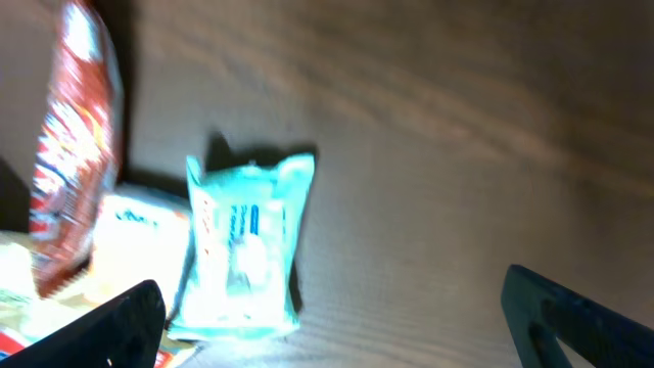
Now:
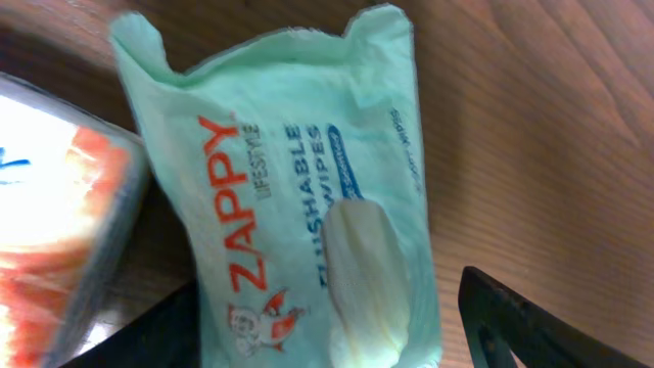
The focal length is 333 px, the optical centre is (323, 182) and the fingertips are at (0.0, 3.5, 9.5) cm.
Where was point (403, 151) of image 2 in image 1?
[282, 222]
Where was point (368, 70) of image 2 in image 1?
[280, 184]
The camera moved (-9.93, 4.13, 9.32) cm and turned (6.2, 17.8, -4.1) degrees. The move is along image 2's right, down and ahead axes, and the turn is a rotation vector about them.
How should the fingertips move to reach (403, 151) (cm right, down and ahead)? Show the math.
Same point in image 1: (282, 222)
Lens distortion: small
Corrected for the turn = (282, 222) rotated by (-6.2, -17.8, 4.1) degrees = (162, 258)
Shift in x = 162 − 403 = -241 px
Pixels from centre = 162 − 323 = -161 px
Depth = (focal length × move right − pixels from centre × move ahead) ÷ shift = (333 × (-9.93) − (-161) × 9.32) ÷ (-241) = (-3306.69 − (-1500.52)) ÷ (-241) = -1806.17 ÷ (-241) = 7.5 cm
Right of the camera = (x − centre x) × depth ÷ focal length = (403 − 323) × 7.5 ÷ 333 = 1.8 cm
Down from the camera = (y − centre y) × depth ÷ focal length = (151 − 182) × 7.5 ÷ 333 = -0.7 cm
From the fingertips = (right, down, depth) − fingertips = (1.8, -0.7, 7.5) − (0.0, 3.5, 9.5) = (1.8, -4.2, -2.0) cm
Between the fingers? no
